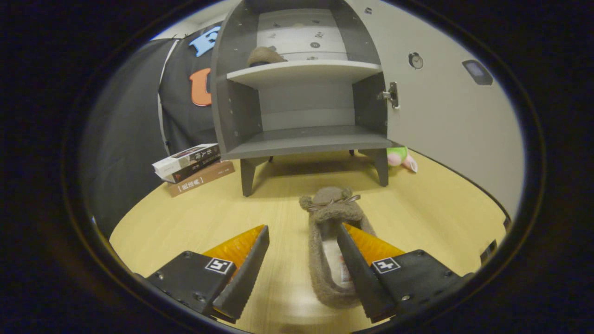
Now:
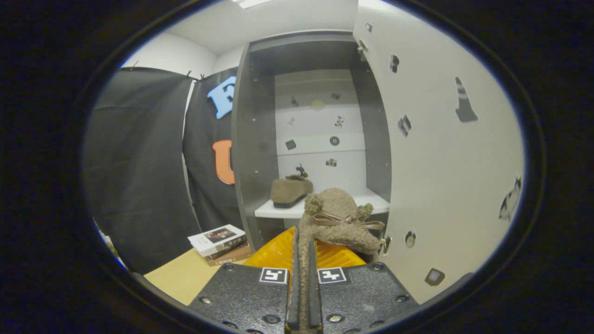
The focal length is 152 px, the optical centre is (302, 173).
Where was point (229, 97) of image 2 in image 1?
[211, 40]
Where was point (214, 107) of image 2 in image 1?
[195, 50]
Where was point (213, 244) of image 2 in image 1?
[177, 158]
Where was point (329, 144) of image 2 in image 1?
[309, 47]
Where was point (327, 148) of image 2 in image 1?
[308, 49]
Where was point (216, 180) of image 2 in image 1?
[190, 107]
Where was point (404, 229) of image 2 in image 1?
[401, 64]
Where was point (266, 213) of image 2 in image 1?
[241, 75]
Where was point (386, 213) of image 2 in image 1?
[380, 73]
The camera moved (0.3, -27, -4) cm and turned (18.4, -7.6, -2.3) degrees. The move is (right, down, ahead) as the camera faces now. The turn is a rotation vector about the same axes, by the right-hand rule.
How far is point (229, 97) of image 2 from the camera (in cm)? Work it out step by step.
In image 1: (211, 40)
Lens distortion: too large to triangulate
Depth ≈ 84.9 cm
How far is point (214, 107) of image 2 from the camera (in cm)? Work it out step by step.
In image 1: (195, 50)
Lens distortion: too large to triangulate
Depth ≈ 86.3 cm
